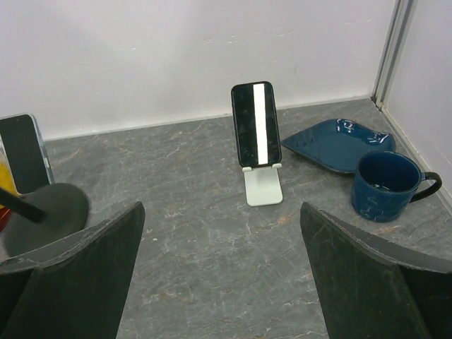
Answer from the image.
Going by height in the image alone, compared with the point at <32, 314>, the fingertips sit higher.
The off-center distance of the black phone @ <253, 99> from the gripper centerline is 5 centimetres to the right.
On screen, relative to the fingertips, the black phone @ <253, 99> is higher.
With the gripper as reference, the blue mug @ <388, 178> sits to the right.
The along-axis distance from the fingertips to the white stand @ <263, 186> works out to 24 centimetres.
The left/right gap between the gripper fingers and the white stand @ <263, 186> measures 8 centimetres to the right.
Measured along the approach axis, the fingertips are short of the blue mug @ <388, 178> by 21 centimetres.
